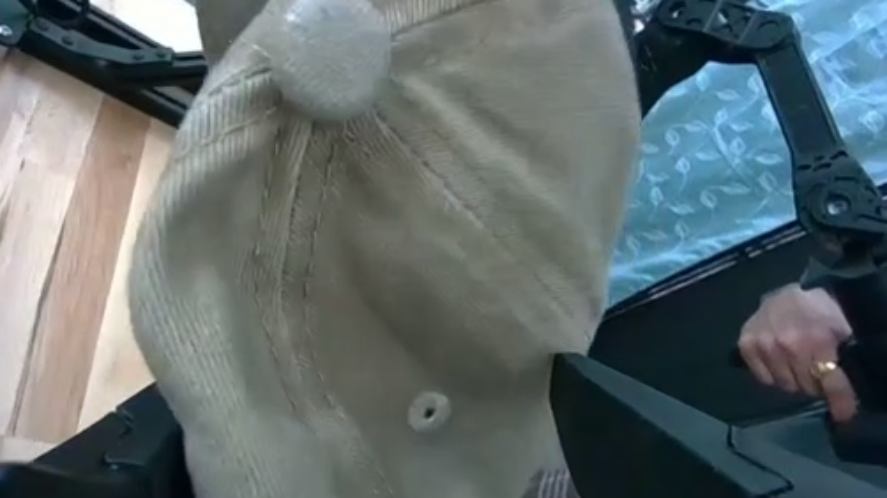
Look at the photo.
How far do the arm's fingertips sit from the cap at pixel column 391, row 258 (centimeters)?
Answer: 3 cm
